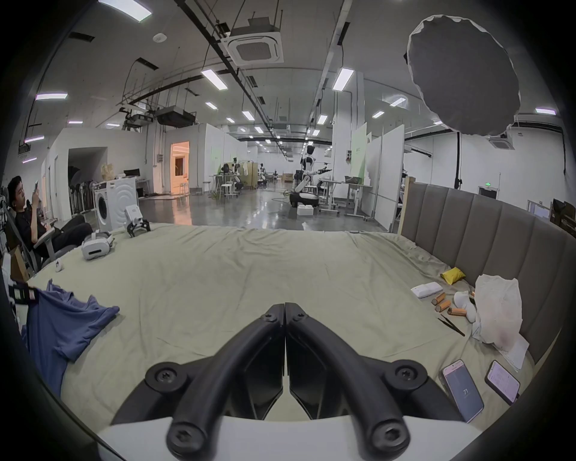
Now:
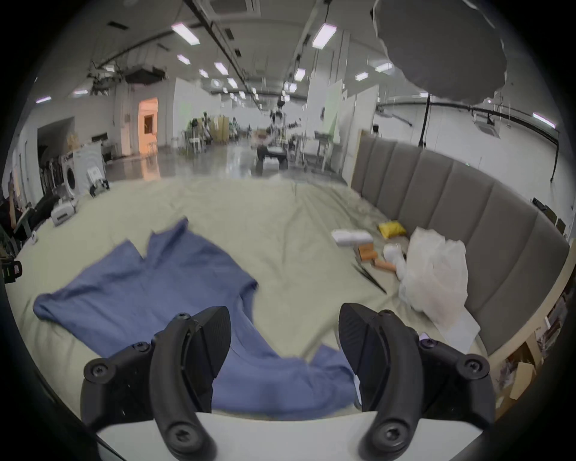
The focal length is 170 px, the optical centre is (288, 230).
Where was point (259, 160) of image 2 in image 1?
[293, 207]
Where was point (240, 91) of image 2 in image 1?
[266, 137]
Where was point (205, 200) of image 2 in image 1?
[274, 258]
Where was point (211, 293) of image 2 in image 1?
hidden
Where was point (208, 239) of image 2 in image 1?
[301, 307]
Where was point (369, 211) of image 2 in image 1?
[428, 259]
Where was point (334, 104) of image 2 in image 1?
[360, 147]
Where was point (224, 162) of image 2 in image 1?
[254, 207]
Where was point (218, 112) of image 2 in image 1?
[246, 158]
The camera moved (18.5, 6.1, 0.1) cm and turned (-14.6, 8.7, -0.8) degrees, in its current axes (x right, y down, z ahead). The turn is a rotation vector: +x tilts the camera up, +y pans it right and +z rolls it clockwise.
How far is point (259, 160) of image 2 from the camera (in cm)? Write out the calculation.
Match in image 1: (293, 207)
Lens distortion: small
Without the rotation = (293, 207) rotated by (14.6, -8.7, 0.8) degrees = (267, 160)
Shift in x = 267 - 259 = 8 px, too small to triangulate
Depth ≈ 378.0 cm
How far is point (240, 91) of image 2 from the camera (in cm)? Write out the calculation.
Match in image 1: (266, 137)
Lens distortion: too large to triangulate
Depth ≈ 516.8 cm
